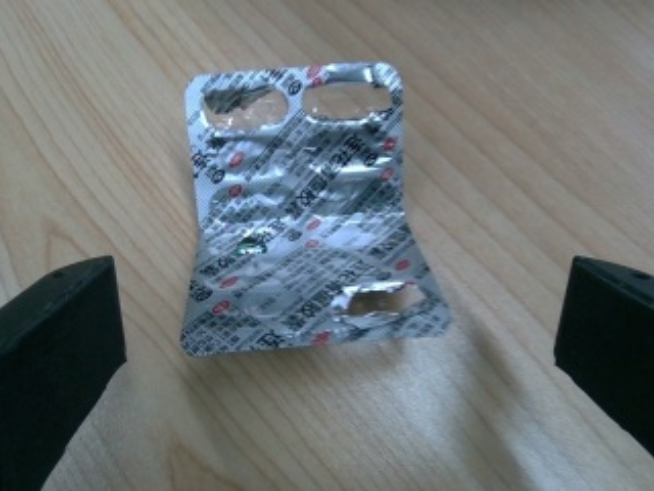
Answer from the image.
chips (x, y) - not found
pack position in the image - 309,211
